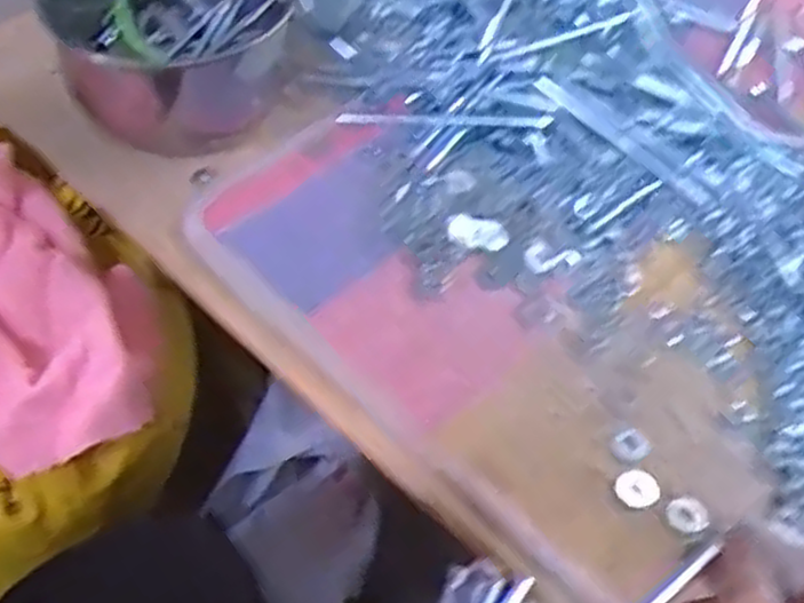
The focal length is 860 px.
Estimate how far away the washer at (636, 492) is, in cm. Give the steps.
Endpoints: (613, 490), (660, 490)
Real span ≈ 2.4 cm
Span in the image = 660 − 613 = 47 px
Depth = focal length × real span / span in the image = 860 × 2.4 / 47 = 43.9 cm
